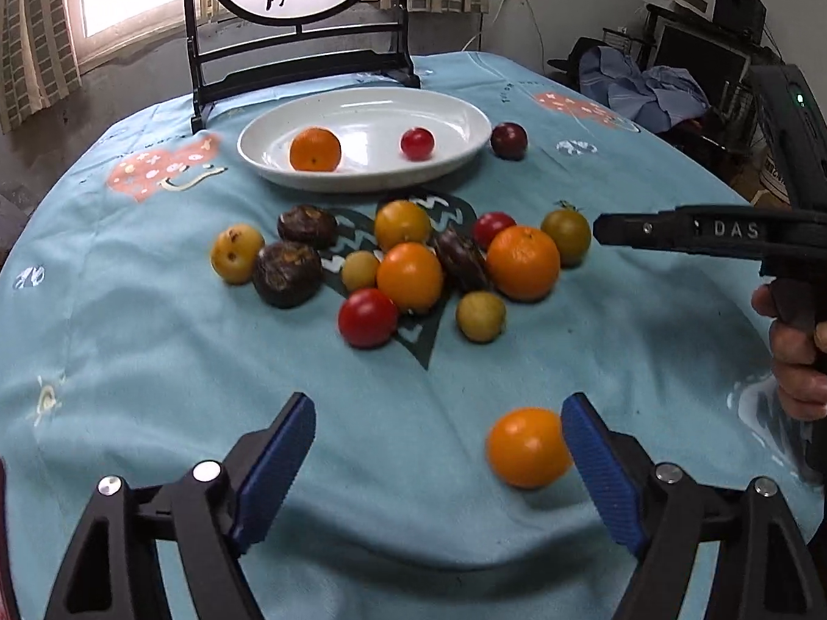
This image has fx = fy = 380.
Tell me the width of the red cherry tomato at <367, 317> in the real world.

3 cm wide.

